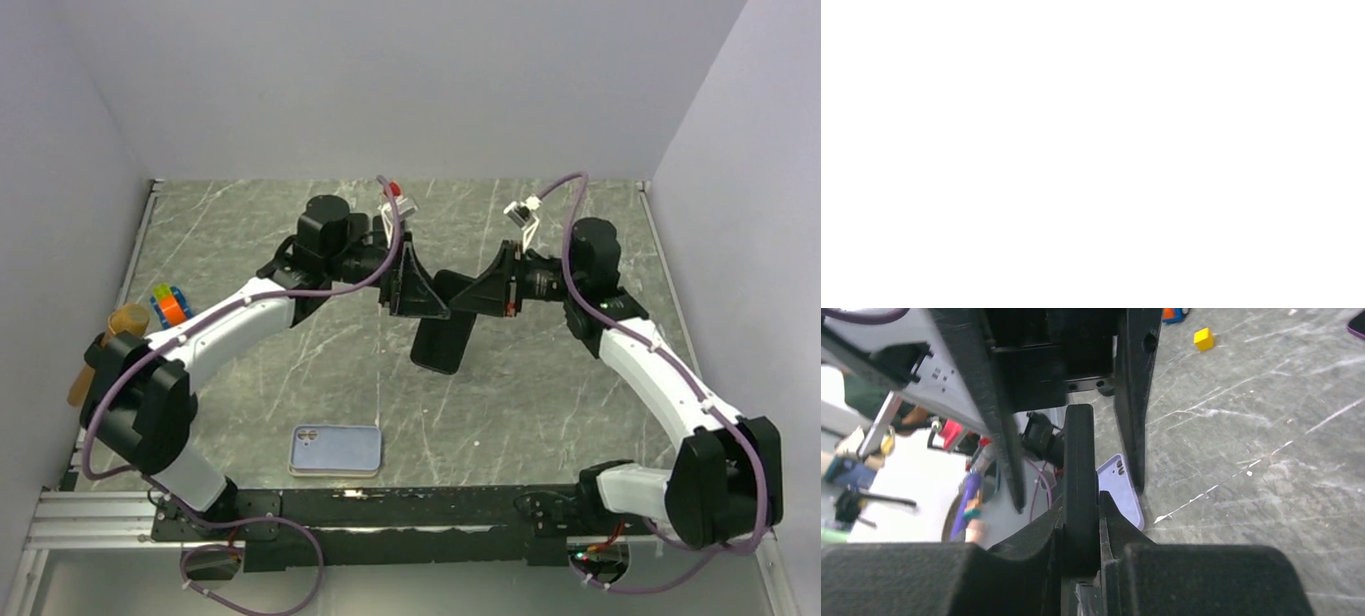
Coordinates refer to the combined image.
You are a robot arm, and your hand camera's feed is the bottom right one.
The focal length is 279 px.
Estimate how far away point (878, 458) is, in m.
2.45
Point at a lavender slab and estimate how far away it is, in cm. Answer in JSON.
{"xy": [1121, 491], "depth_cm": 48.5}
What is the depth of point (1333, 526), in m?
0.28
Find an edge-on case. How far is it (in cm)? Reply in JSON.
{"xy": [1079, 456], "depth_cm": 11.5}
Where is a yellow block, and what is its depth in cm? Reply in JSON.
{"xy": [1203, 338], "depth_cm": 47.7}
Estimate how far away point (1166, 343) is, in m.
0.58
